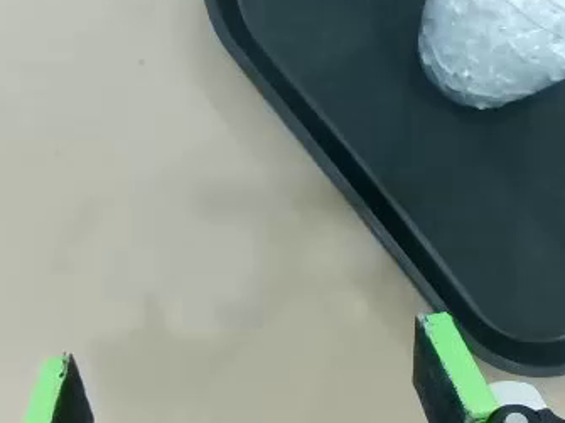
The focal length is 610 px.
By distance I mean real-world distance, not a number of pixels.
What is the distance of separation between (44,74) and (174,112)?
69 mm

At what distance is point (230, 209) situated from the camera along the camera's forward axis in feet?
0.869

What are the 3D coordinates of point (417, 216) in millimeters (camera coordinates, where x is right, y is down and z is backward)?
(59, 3, -262)

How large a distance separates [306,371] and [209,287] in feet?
0.182

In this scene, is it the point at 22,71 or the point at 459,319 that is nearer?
the point at 459,319

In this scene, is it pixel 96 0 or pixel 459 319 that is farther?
pixel 96 0

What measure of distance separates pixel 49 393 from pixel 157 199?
0.157m

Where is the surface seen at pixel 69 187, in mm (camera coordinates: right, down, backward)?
(-97, -10, -270)

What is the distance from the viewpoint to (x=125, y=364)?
0.263 metres

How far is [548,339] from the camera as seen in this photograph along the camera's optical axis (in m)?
0.255

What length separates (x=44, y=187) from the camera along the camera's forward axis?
270 mm

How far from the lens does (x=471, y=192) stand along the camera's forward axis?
0.859 feet

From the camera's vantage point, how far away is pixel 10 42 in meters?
0.276

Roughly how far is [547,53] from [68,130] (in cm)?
20.9

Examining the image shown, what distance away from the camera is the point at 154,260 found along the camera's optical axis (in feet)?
0.870

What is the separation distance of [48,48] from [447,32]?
0.187m

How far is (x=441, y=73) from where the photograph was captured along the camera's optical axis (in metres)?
0.241

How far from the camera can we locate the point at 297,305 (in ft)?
0.856

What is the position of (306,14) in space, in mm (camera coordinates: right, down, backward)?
(11, -89, -268)

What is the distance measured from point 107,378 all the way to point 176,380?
0.032 m
